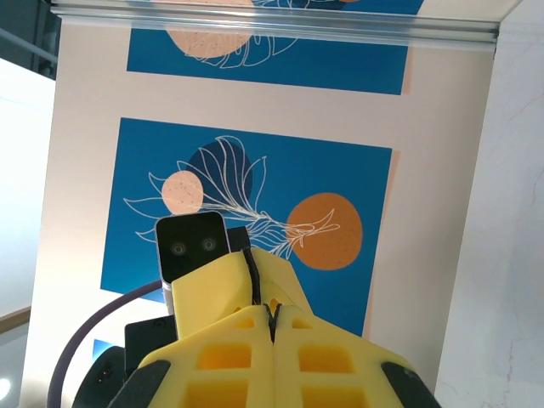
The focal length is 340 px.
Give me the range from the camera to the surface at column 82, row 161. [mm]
799
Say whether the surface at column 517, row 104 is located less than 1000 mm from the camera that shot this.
Yes
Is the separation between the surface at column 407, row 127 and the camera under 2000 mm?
Yes
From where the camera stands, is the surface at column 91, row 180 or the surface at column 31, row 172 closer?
surface at column 91, row 180
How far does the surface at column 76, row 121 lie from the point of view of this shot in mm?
800
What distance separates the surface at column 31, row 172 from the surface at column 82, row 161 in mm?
1203
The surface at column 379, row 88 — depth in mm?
676
